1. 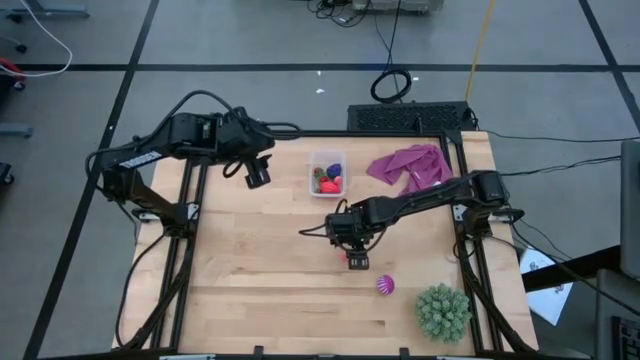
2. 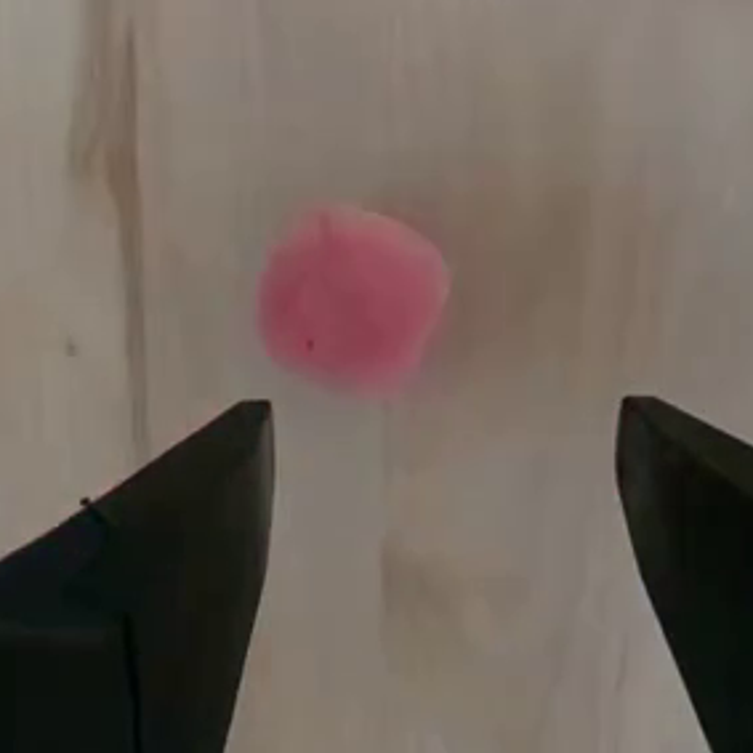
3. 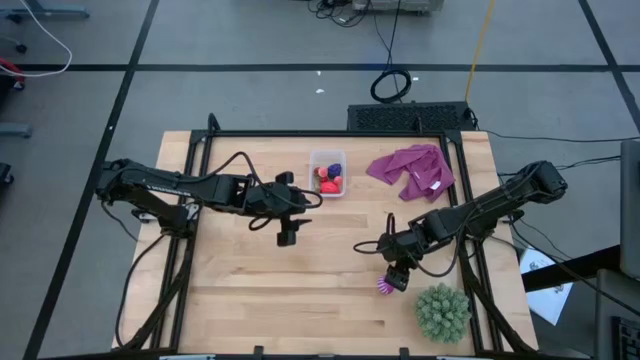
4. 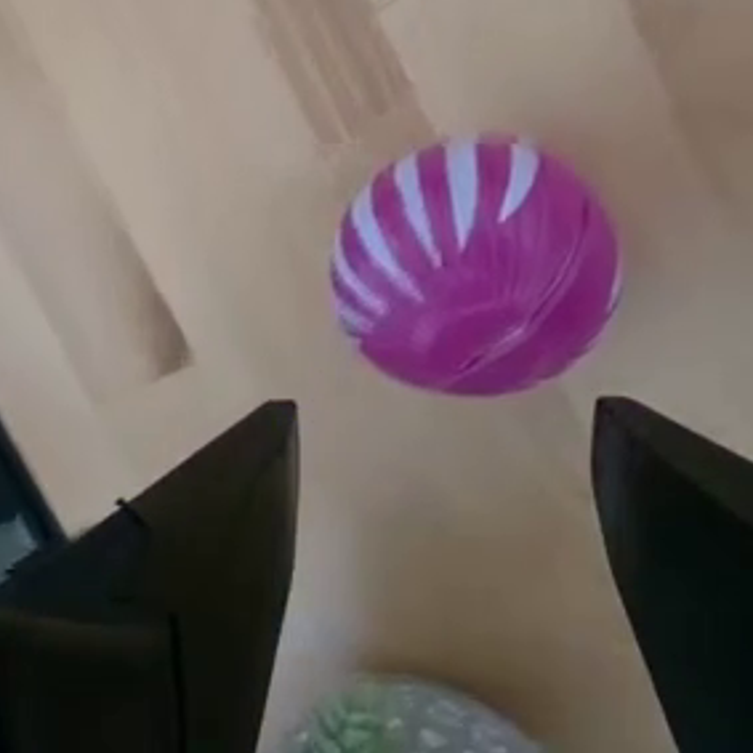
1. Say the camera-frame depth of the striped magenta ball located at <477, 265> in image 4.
14.3 centimetres
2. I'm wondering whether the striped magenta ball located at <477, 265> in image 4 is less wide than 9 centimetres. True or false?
true
